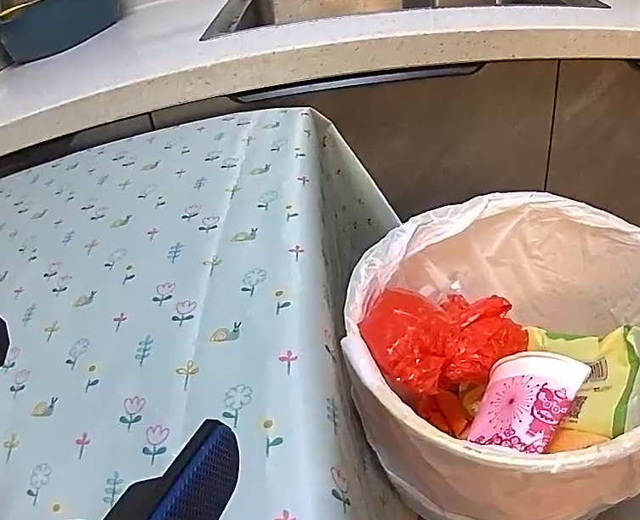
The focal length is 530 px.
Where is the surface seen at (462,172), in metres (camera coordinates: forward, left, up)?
(0.682, -0.187, 0.118)

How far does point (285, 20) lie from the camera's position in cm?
98.4

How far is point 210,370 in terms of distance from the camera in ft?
0.997

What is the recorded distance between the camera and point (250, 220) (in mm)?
416

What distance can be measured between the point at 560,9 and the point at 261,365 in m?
0.606

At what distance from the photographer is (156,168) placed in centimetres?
52.7

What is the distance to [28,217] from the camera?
0.514 metres

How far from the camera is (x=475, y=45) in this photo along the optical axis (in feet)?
1.817

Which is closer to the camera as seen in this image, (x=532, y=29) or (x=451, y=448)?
(x=451, y=448)

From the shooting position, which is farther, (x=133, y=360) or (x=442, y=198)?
(x=442, y=198)

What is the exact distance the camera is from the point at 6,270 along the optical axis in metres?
0.443

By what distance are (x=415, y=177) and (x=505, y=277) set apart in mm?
265

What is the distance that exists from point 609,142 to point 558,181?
95 mm

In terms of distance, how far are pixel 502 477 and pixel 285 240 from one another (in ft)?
0.728

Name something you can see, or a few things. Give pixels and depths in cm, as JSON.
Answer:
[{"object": "trash bin", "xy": [526, 473], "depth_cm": 24.3}, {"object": "liner", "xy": [620, 250], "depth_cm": 37.4}, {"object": "pink paper cup", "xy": [526, 401], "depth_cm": 30.4}, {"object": "green wrapper", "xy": [607, 367], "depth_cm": 32.5}, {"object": "red plastic bag", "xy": [437, 340], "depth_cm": 33.6}]

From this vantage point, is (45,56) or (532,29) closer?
(532,29)

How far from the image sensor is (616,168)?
2.226ft

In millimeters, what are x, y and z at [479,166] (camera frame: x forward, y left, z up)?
(676, -210, 127)
